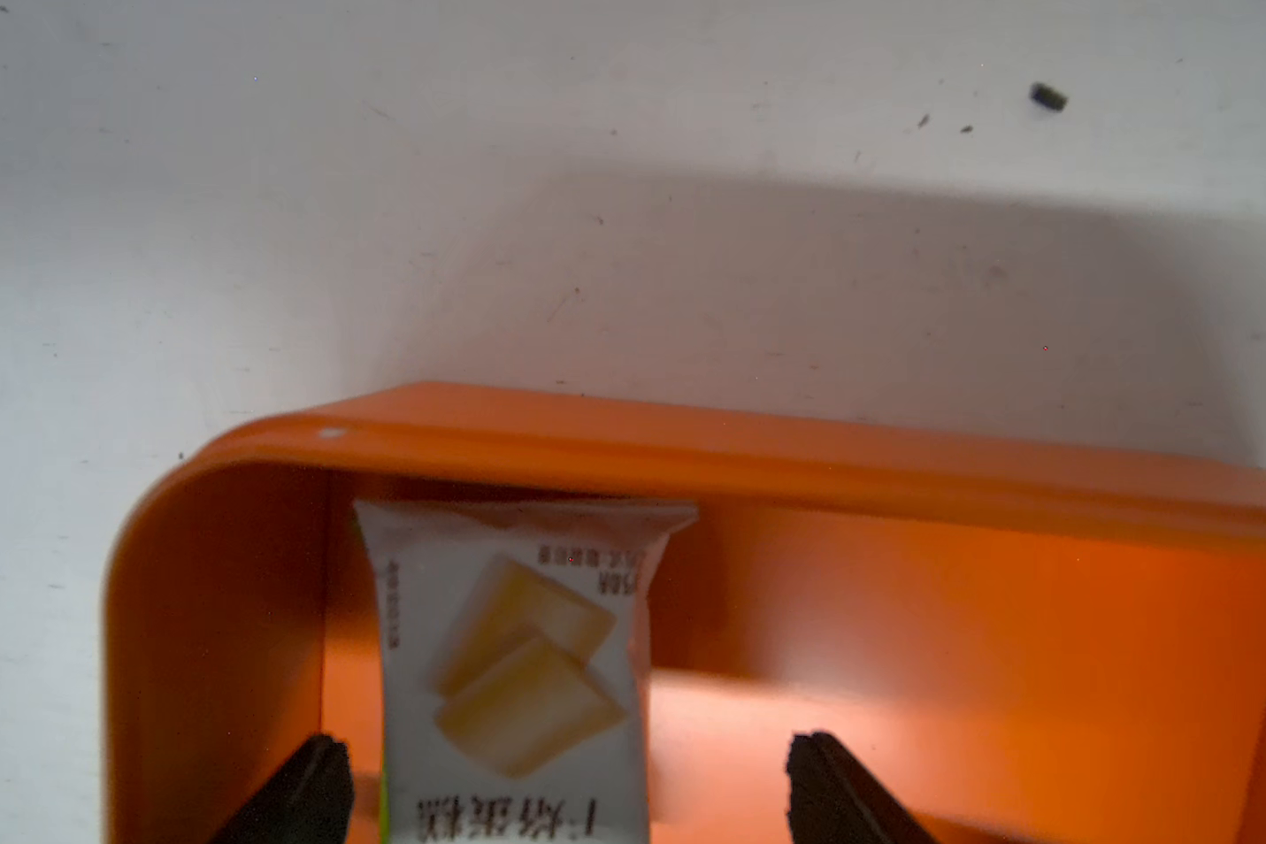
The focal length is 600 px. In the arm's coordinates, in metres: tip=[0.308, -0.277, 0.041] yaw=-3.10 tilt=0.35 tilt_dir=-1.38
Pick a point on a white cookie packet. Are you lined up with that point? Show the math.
White cookie packet: pixel (512, 700)
Where the gripper would land: (572, 758)
Offset right in the image ≈ -0.009 m
Offset up in the image ≈ 0.011 m
Image right, in the arm's axes = (cos(yaw), sin(yaw)) = (cos(-3.10), sin(-3.10)) = (-0.999, -0.042)
Image up, in the arm's axes = (-sin(yaw), cos(yaw)) = (0.042, -0.999)
Move = offset right · image right + offset up · image up = -0.009 · (-0.999, -0.042) + 0.011 · (0.042, -0.999) = (0.009, -0.011) m
New position = tip + move = (0.308, -0.277) + (0.009, -0.011) = (0.317, -0.288) m
Length of the move = √(0.009² + (-0.011)²) = 0.014 m
Lined up (within 0.02 m)? 0.014 < 0.02, so yes
